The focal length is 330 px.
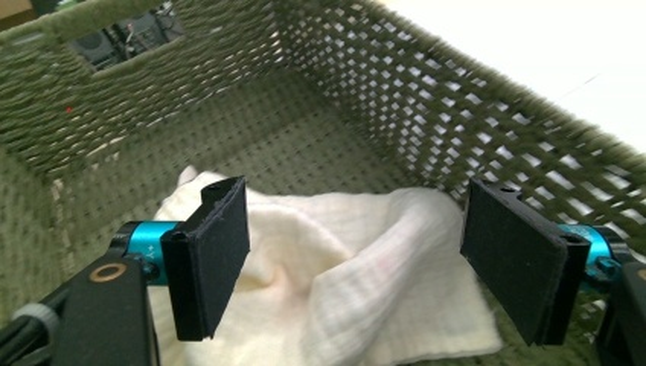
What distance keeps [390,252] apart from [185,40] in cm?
24.3

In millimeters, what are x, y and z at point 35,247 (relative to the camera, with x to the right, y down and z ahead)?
(-190, 44, 217)

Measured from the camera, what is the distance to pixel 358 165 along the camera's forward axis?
0.264 meters

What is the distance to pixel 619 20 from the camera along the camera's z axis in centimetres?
35.5

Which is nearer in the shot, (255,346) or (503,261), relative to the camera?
(503,261)

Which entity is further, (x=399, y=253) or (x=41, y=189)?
(x=41, y=189)

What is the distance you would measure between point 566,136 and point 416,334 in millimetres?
125

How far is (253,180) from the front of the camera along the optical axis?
267 mm

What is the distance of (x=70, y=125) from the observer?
0.270 metres

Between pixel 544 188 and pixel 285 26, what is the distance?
9.87 inches

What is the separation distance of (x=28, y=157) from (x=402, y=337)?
317mm

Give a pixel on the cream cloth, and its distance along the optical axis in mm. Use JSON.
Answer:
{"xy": [335, 292], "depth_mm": 157}

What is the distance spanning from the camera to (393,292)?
0.527 ft

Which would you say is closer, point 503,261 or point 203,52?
point 503,261

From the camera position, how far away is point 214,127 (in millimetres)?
304

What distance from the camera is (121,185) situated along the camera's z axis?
277 millimetres

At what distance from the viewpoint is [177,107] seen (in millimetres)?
314

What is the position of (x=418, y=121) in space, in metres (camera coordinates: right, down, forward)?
(0.061, -0.038, 0.207)
